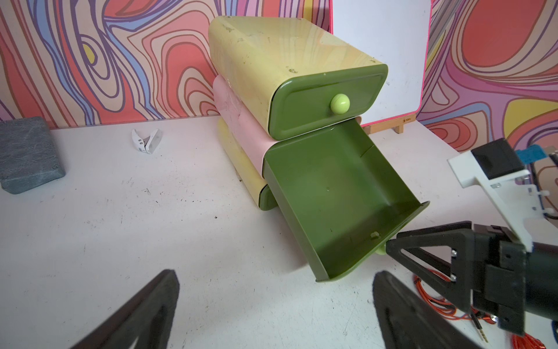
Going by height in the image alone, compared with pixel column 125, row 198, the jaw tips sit lower.
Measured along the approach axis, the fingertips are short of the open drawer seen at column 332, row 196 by 20 centimetres.
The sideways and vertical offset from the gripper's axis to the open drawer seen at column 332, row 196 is 8 centimetres to the right and 9 centimetres down.
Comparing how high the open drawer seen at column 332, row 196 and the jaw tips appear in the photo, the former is higher.
